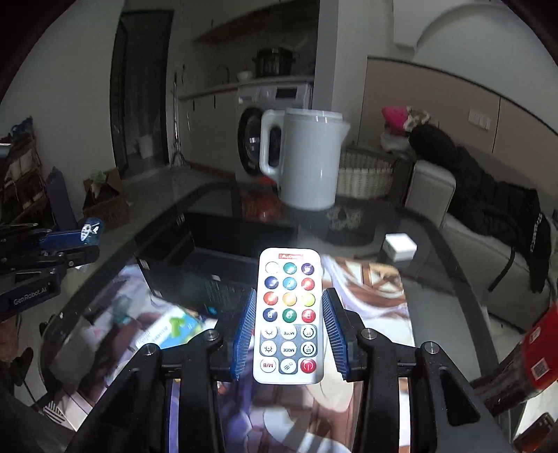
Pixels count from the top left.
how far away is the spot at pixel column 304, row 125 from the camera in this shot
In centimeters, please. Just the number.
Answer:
39.1
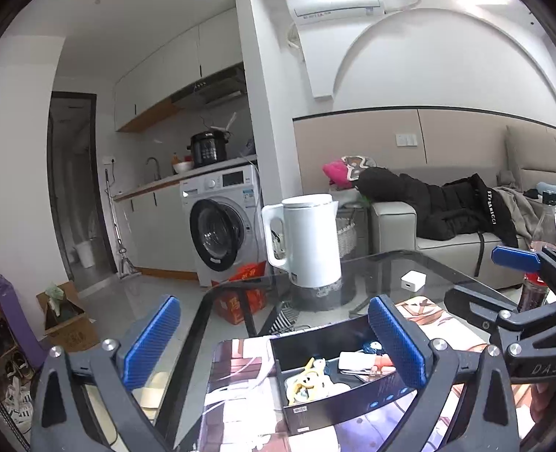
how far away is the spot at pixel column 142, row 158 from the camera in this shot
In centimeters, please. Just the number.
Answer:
233.3
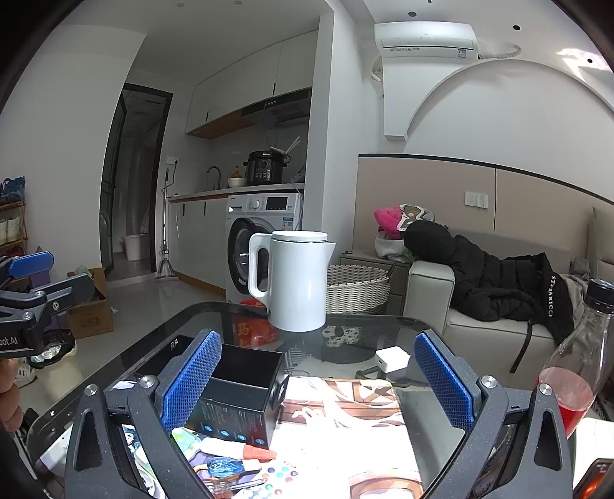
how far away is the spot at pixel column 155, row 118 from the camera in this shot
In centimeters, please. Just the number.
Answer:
245.2
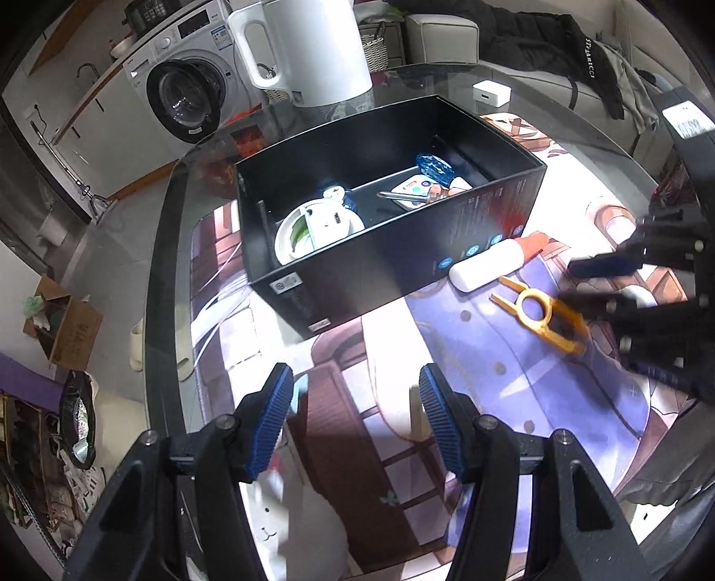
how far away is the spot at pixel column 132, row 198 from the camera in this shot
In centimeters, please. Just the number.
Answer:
136.2
